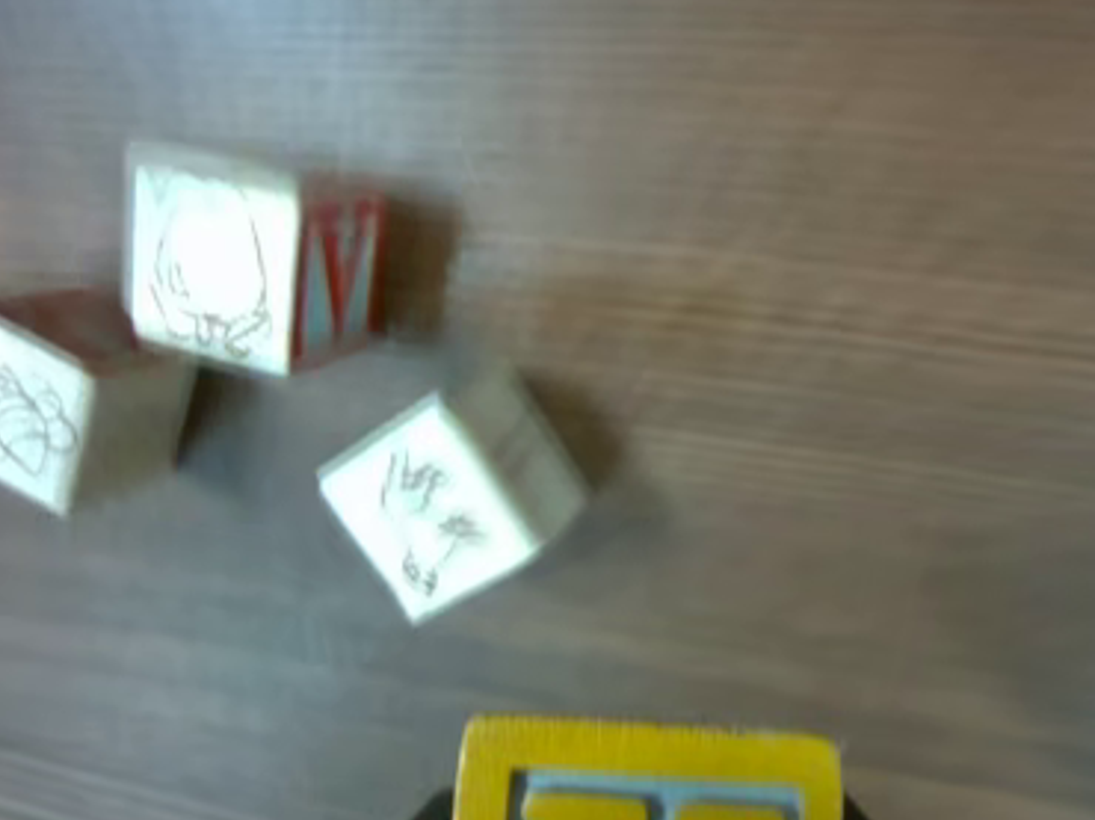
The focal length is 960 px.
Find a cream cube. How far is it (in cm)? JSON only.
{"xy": [457, 489], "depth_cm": 15.7}
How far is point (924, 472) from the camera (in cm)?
16.9
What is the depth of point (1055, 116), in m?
0.147
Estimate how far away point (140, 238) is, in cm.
15.6
